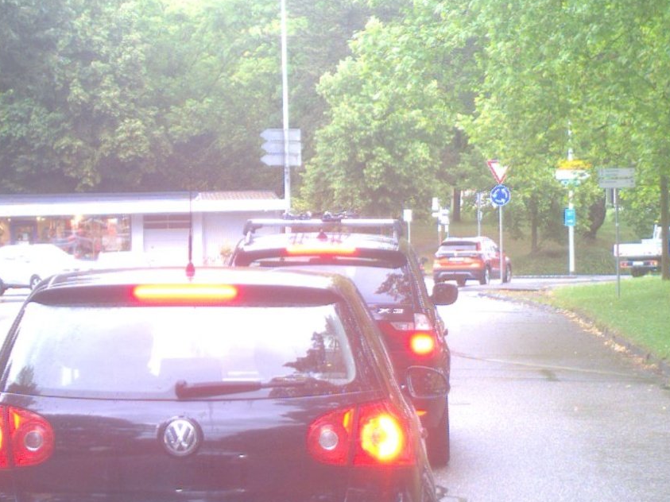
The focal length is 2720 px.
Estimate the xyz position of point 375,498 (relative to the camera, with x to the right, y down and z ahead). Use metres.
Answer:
(0.13, 0.80, 8.85)

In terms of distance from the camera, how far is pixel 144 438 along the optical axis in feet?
29.0

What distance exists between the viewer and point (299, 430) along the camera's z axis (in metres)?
8.78

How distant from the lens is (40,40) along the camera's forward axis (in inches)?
1448

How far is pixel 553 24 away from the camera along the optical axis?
46887 mm

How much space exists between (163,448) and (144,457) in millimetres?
82

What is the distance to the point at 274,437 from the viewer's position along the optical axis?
8.87m

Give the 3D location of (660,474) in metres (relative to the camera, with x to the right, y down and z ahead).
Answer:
(2.23, 1.53, 18.61)

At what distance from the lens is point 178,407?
8.79 meters

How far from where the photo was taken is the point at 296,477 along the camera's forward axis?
8.80 metres

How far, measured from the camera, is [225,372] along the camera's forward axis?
29.5 ft

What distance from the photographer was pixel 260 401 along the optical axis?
8.90m

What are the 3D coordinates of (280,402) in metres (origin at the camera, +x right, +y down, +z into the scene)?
(-0.18, 0.49, 8.97)
